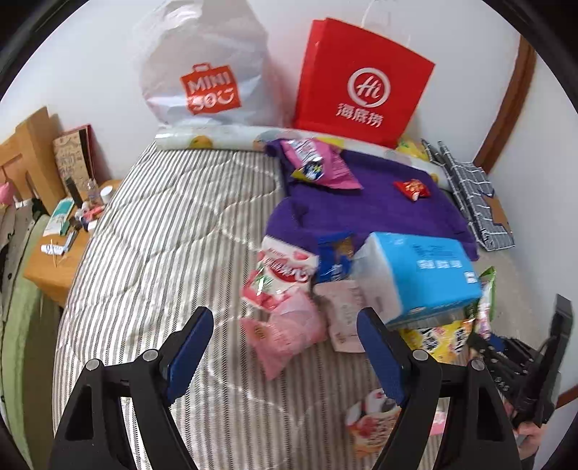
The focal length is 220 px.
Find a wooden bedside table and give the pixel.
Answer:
(59, 272)

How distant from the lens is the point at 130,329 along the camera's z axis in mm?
157

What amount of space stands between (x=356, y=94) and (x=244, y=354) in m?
0.44

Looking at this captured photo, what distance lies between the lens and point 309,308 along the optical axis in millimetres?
184

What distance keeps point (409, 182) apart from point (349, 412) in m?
0.39

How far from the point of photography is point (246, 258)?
228 mm

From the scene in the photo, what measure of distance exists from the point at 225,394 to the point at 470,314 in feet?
1.07

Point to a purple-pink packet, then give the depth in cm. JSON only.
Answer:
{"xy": [318, 166], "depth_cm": 28.3}

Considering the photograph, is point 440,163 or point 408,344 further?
point 440,163

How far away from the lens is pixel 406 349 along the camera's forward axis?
7.2cm

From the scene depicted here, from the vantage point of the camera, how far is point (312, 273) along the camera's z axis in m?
0.21

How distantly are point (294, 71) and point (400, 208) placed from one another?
1.205ft

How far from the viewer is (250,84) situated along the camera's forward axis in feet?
0.90

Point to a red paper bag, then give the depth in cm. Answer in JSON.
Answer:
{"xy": [361, 83], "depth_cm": 30.3}

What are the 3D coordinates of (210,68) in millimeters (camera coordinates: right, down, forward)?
(-114, -275, 236)

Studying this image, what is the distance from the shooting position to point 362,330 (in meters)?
0.10

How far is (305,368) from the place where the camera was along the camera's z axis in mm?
170

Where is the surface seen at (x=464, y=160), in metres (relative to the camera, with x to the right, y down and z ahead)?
(0.639, -0.325, 0.550)

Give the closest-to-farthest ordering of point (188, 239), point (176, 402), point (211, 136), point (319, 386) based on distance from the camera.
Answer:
point (176, 402)
point (319, 386)
point (188, 239)
point (211, 136)

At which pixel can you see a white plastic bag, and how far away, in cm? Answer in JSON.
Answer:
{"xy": [205, 68], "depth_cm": 23.5}

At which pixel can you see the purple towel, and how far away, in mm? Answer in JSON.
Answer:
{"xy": [379, 213], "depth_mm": 308}
